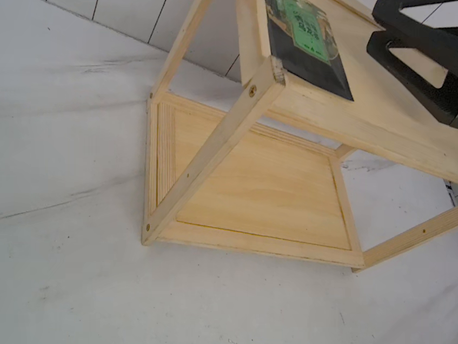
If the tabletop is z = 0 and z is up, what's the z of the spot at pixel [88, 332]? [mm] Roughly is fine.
0 millimetres
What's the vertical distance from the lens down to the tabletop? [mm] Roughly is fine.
329 millimetres
